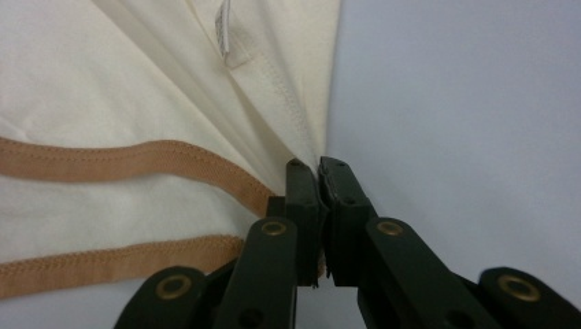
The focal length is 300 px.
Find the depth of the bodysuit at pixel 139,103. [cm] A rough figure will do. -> 11 cm
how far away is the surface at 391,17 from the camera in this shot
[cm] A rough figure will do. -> 14 cm
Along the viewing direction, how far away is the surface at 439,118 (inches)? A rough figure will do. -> 5 in
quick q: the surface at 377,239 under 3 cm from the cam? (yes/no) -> No
